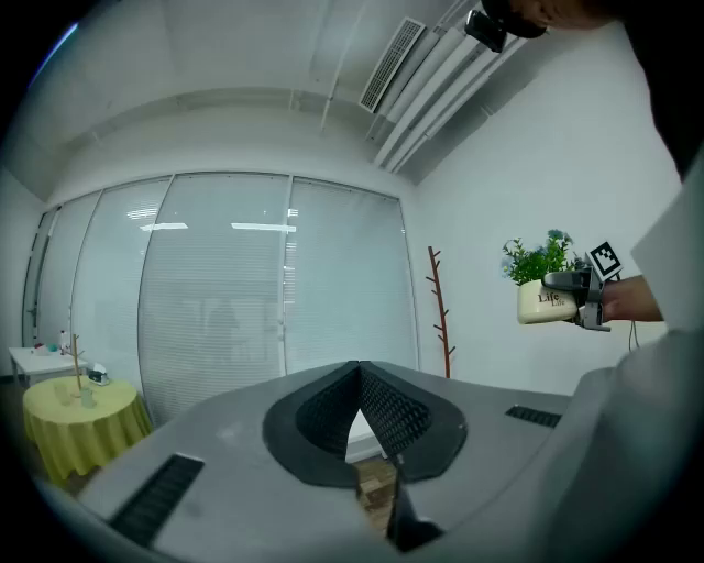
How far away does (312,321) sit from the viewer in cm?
104.0

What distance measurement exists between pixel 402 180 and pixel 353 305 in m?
1.393

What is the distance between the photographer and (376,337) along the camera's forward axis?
1171 mm

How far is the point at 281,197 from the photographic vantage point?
1099 millimetres

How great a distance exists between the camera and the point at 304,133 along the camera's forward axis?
4.142ft

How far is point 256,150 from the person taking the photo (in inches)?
42.04

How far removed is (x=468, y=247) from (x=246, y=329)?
1.663m

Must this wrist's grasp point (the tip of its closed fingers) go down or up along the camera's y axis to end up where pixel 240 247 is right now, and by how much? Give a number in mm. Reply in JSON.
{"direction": "up", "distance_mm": 263}

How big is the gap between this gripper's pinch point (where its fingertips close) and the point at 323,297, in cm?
100.7

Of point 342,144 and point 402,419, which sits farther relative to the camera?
point 342,144

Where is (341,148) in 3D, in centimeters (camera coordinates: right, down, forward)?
(-11.8, -128.6, 137.4)

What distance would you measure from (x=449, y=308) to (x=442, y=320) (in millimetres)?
190

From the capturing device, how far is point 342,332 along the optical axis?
109.4 centimetres

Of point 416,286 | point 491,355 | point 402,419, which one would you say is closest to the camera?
point 402,419

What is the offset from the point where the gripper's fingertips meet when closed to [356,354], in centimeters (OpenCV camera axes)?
(1.5, 46.6, 98.6)

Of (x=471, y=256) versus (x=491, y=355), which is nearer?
(x=491, y=355)

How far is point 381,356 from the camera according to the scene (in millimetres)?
1155

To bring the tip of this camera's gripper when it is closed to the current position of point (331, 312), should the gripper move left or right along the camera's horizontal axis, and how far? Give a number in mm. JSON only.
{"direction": "left", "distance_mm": 155}

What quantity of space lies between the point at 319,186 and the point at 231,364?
1423 millimetres

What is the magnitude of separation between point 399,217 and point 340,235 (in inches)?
25.12

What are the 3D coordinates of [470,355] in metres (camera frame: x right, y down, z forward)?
(0.884, 0.575, 1.045)

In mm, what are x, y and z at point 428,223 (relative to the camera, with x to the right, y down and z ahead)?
(742, -561, 1519)

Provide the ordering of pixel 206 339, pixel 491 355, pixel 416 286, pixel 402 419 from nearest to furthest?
pixel 402 419
pixel 206 339
pixel 491 355
pixel 416 286

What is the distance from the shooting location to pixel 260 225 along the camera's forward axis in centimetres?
101.3

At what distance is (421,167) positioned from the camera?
1.607 m

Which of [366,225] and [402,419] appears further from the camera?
[366,225]

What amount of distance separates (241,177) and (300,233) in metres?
0.674
